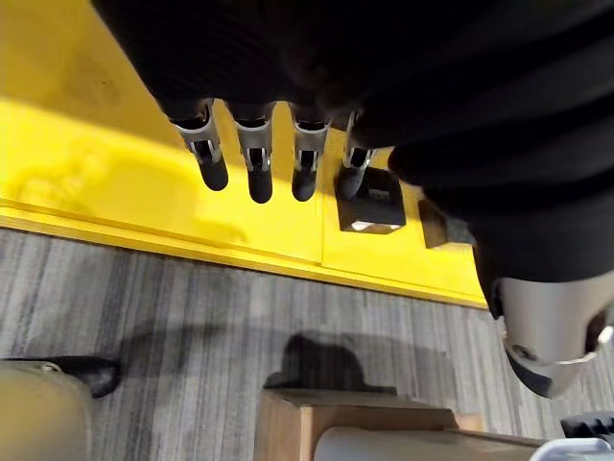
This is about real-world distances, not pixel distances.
Q: Quick check: how far is pixel [371, 306] from pixel [96, 303]? No need to be exact. Write numbers in words.
A: Fifty-seven centimetres
Q: Need depth of pixel [310, 156] from the camera. No need to be exact. Write numbers in words.
A: Fifteen centimetres
Q: Is the camera closer to pixel [371, 306] than to pixel [209, 103]? Write 1 for yes and 0 for no.
A: 0
Q: distance camera pixel [96, 343]
No need to be exact. Write numbers in words.
A: Fifty centimetres
Q: Need to know if pixel [226, 383] is further from the camera than pixel [547, 388]. Write 1 for yes and 0 for no.
A: 1
Q: What distance is pixel [96, 303] from the camera at? No need to be exact. Write numbers in words.
A: Fifty-one centimetres
